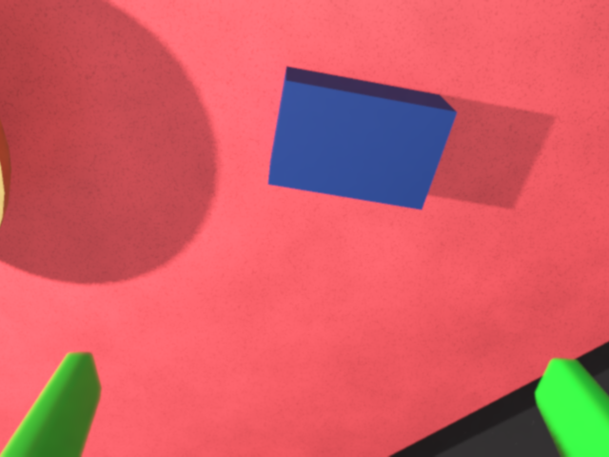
the block seen at [358, 138] z distance from camera = 0.244 metres.
the spot at pixel [500, 374] to the spot at pixel [48, 105] depth separation = 0.113 metres.
proximity winner the spot at pixel [223, 141] vs the spot at pixel [160, 307] = The spot at pixel [223, 141].
camera-to-spot at pixel [131, 268] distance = 0.320 metres.
depth of the spot at pixel [457, 187] = 0.296 metres.
the spot at pixel [390, 409] distance from viewpoint = 0.395 metres.
